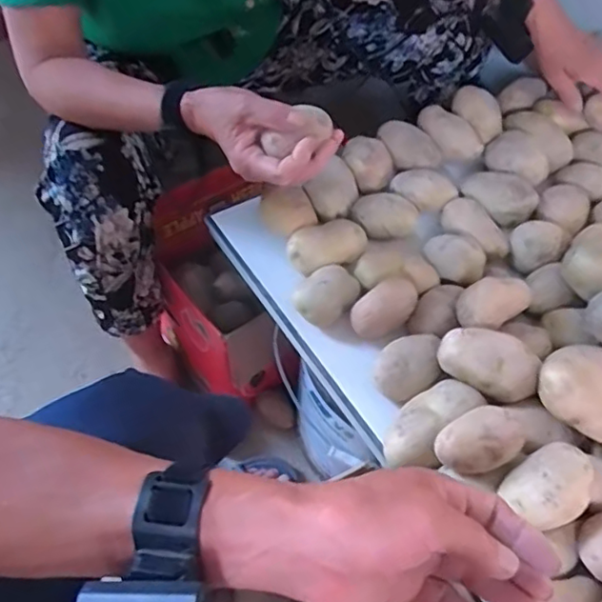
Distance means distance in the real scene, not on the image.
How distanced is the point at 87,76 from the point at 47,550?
0.437 m

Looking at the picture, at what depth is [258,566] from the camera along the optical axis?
308 mm

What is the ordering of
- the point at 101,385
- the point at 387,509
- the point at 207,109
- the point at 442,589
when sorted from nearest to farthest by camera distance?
1. the point at 387,509
2. the point at 442,589
3. the point at 101,385
4. the point at 207,109

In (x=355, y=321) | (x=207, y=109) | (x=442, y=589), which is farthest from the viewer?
(x=355, y=321)

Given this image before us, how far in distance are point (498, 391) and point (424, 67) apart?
2.007ft

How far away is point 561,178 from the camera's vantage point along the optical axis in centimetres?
69.8

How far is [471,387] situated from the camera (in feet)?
1.652

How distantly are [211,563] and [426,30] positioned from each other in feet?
2.614

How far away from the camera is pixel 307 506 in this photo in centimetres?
30.8

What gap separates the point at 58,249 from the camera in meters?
1.133

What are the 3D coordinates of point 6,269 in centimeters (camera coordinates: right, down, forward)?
(-55.0, -6.0, 110.9)

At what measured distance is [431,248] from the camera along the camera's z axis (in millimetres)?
619

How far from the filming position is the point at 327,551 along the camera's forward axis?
0.303 metres

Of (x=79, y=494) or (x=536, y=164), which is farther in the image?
(x=536, y=164)

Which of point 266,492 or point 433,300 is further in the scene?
point 433,300

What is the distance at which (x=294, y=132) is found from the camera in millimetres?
476

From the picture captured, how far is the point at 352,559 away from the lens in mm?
304

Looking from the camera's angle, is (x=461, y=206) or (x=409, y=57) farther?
(x=409, y=57)

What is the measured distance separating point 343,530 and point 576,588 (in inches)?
9.16

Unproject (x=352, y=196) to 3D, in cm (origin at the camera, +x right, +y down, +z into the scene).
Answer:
(5.7, -11.4, 64.8)

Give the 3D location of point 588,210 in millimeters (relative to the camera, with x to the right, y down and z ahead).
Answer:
(317, -99, 655)

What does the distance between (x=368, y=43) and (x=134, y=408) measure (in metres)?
0.702

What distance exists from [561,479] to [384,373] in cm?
16.1
